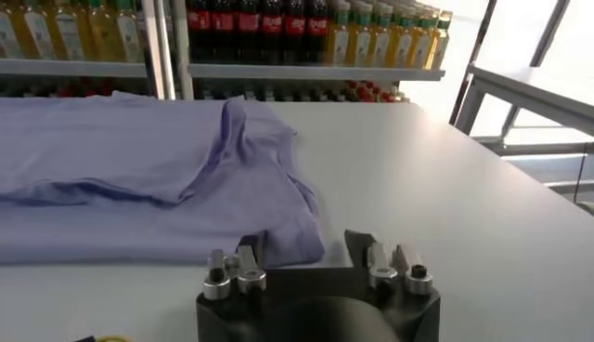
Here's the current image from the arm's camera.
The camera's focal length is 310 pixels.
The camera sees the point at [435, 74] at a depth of 109.5 centimeters.
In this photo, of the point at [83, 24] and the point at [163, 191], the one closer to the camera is the point at [163, 191].
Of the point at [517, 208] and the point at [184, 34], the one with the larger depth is the point at [184, 34].
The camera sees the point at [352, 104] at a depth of 50.8 centimeters.
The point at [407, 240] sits 24.6 centimeters from the camera.
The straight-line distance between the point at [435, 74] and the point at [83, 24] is 110.5 centimeters.
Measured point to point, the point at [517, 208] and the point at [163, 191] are 32.7 centimeters apart.
